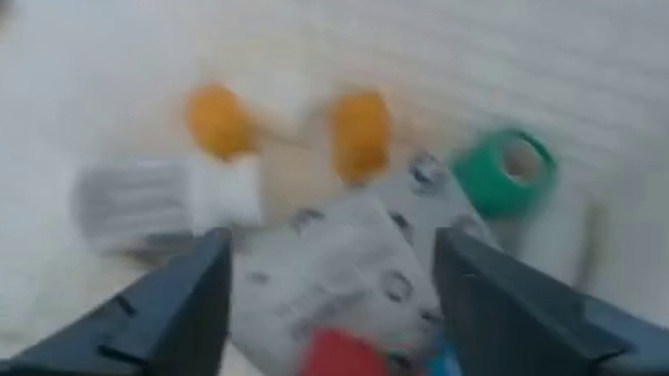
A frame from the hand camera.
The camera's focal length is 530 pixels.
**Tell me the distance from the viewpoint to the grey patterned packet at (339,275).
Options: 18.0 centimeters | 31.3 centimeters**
31.3 centimeters

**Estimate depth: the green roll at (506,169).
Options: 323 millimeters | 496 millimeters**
323 millimeters

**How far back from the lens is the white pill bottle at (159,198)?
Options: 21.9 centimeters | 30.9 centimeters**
30.9 centimeters

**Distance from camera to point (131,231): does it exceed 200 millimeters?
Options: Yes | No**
Yes

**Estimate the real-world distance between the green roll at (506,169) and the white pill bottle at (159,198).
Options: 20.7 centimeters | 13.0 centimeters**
20.7 centimeters

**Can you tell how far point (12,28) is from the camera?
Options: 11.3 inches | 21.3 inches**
11.3 inches

